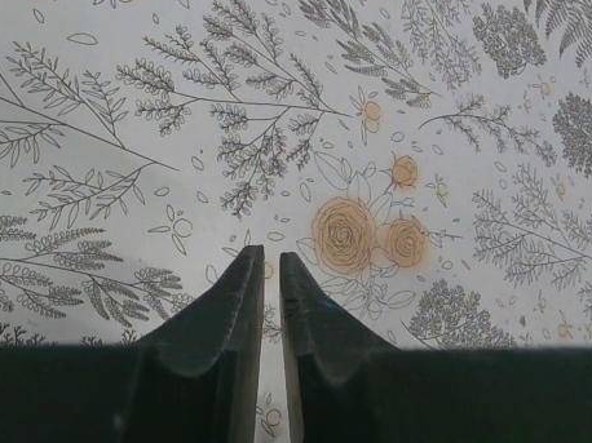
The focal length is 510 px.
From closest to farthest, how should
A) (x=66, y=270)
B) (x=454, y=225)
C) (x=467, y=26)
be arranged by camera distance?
(x=66, y=270) → (x=454, y=225) → (x=467, y=26)

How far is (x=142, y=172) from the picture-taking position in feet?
0.686

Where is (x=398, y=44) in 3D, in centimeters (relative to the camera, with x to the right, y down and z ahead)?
(6.0, -10.3, 29.2)

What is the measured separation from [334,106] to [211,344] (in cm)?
20.3

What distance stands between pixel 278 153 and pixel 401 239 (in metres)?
0.086

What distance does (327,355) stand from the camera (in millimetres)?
74

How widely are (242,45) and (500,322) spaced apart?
0.222 meters

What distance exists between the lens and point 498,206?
12.73 inches

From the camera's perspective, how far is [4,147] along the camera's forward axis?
7.20 inches

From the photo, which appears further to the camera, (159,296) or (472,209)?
(472,209)

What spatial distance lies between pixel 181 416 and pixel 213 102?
0.644 ft

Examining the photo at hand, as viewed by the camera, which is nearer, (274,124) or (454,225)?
(274,124)

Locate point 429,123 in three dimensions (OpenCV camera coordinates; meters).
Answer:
(0.078, -0.058, 0.299)

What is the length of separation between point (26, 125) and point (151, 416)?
0.178 m

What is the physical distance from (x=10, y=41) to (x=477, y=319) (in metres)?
0.276

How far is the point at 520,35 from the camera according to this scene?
13.94 inches

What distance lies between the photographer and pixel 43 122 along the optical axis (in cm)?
19.1

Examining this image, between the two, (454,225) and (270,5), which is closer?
(270,5)

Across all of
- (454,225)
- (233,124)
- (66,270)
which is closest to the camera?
(66,270)

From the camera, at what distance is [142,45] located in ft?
0.702

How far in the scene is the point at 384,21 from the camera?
288mm

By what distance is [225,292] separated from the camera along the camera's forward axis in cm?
10.7

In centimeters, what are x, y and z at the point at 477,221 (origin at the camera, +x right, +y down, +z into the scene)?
(11.0, 0.0, 31.2)
